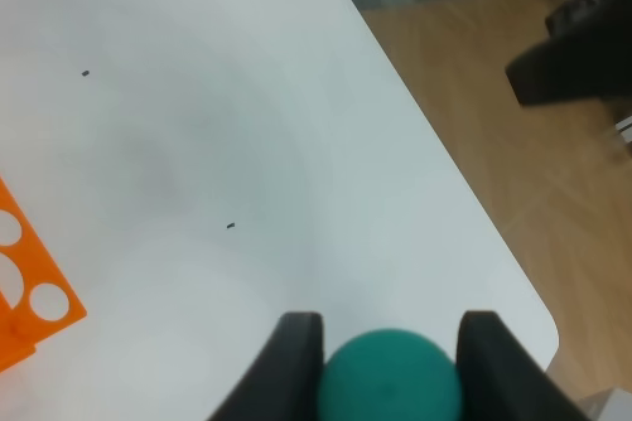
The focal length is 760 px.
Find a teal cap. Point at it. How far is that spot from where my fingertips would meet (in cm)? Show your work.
Where the fingertips would meet: pixel (389, 367), depth ≈ 12.4 cm
Teal cap: pixel (390, 401), depth ≈ 10.8 cm
Ahead = object depth − fingertip depth = 10.8 − 12.4 = -1.6 cm
Right of the fingertips ≈ 0.0 cm
Down from the fingertips ≈ 0.1 cm
Distance = √(ahead² + right² + down²) = √((-1.6)² + 0.0² + 0.1²) = 1.6 cm
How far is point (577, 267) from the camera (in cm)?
270.4
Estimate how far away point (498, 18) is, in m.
3.245
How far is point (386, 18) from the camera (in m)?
2.488
